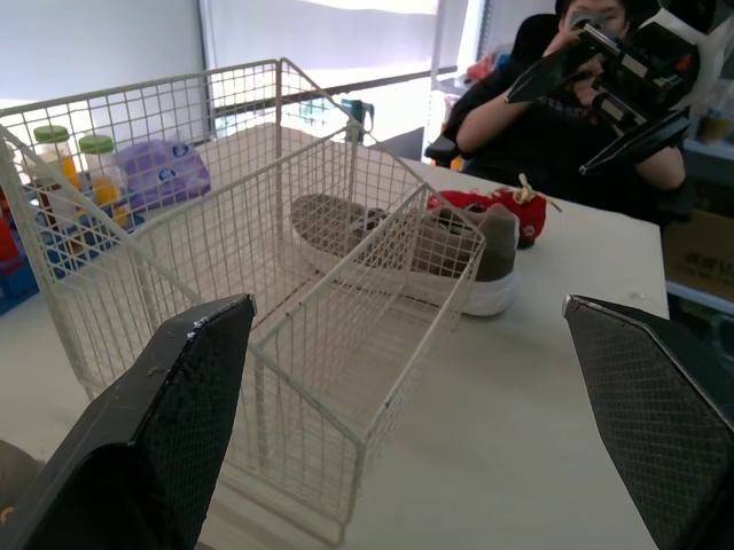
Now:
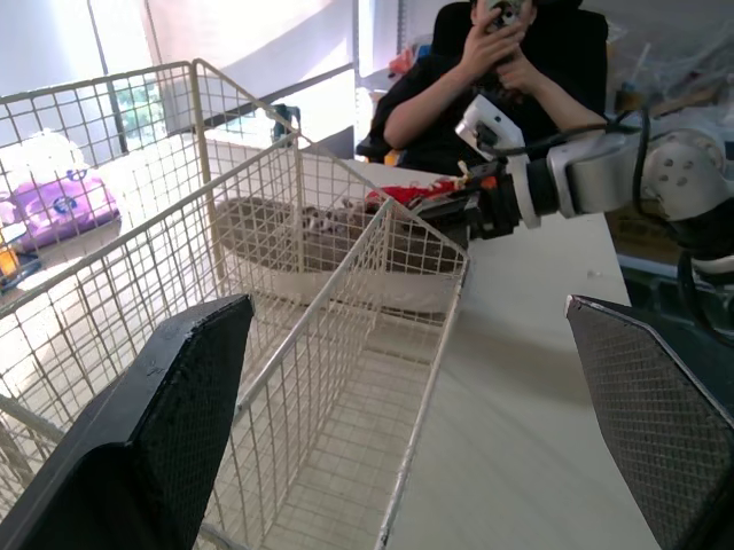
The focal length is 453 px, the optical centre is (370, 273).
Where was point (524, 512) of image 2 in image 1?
[532, 488]
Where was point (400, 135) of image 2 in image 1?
[470, 141]
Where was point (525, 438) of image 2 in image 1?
[544, 428]
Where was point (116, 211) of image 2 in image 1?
[207, 186]
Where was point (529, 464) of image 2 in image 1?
[543, 450]
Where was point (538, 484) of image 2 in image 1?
[549, 467]
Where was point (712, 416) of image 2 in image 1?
on the gripper
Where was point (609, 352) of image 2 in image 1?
on the gripper
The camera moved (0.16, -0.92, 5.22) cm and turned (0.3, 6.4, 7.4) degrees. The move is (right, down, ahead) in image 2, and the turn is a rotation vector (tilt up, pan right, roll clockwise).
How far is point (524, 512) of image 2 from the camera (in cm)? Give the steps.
In image 1: (532, 488)
Lens distortion: small
With the camera's turn undone = (532, 488) rotated by (-0.3, -6.4, -7.4) degrees = (503, 464)
Disparity in y = 464 - 512 = -48 px
Pixels from centre = 464 - 273 = 191 px
Depth = (focal length * move down - pixels from centre * move ahead) / disparity = (453 * (-0.92) - 191 * 5.22) / (-48) = (-416.76 - 997.02) / (-48) = -1413.78 / (-48) = 29.5 cm
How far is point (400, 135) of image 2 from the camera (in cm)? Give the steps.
In image 1: (470, 141)
Lens distortion: small
With the camera's turn undone = (470, 141) rotated by (-0.3, -6.4, -7.4) degrees = (401, 137)
Disparity in y = 137 - 135 = 2 px, too small to triangulate
Estimated depth ≈ 113.0 cm
